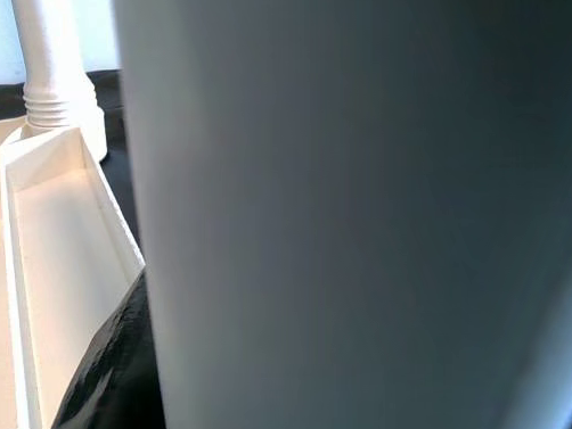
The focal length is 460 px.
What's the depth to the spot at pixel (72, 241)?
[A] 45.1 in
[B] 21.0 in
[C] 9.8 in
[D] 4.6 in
C

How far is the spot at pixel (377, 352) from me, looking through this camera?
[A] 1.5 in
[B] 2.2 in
B

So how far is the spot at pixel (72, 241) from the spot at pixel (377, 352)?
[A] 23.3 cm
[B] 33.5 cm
A

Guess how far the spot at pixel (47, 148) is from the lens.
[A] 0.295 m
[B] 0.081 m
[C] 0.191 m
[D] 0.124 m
A

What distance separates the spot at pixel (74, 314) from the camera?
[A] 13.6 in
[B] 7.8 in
B

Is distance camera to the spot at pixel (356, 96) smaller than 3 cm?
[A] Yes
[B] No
B

